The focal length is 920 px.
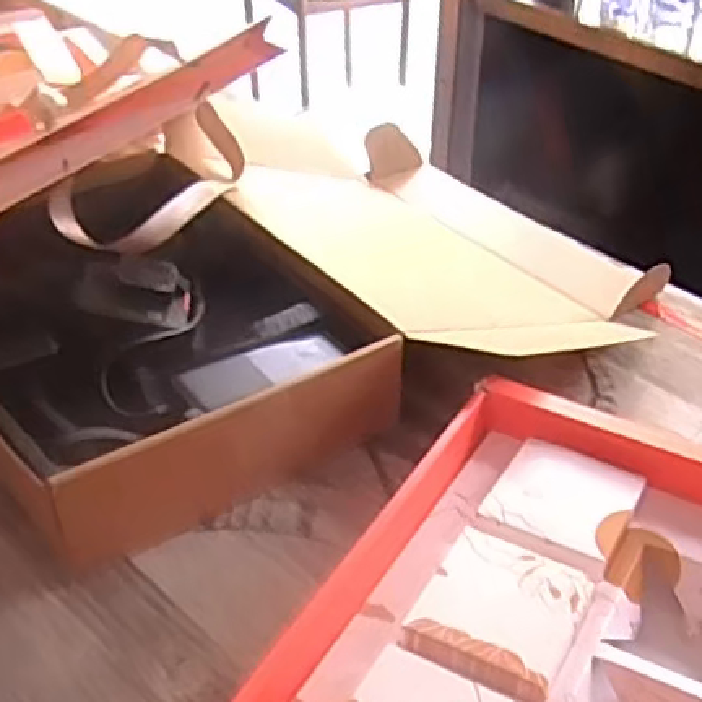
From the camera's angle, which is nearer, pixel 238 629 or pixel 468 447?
pixel 238 629

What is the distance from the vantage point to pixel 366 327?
26.65 inches

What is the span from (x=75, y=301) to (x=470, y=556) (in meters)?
0.367

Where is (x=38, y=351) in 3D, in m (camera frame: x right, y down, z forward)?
(-0.220, 0.003, 0.695)

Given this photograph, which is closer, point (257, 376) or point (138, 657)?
point (138, 657)

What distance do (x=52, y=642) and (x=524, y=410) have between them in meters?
0.327

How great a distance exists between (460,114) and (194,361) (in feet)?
2.994

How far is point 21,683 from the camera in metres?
0.530

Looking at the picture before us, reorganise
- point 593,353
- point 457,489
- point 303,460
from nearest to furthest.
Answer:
point 457,489, point 303,460, point 593,353

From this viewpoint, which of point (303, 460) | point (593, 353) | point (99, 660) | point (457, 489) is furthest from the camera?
point (593, 353)

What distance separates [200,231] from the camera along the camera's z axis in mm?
819

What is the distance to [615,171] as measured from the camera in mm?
1865

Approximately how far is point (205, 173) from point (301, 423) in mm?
336

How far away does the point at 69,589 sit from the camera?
1.907ft

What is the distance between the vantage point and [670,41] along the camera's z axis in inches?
49.05

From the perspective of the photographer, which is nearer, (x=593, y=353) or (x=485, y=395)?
(x=485, y=395)

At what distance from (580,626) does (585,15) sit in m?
1.055

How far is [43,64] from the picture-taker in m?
1.209

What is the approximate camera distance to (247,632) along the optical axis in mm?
557

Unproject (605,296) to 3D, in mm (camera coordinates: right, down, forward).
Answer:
(238, -50, 844)

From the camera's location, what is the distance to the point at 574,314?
829mm

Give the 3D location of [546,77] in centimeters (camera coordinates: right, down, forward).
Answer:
(39.4, -54.0, 185.0)

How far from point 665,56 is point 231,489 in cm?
89.7
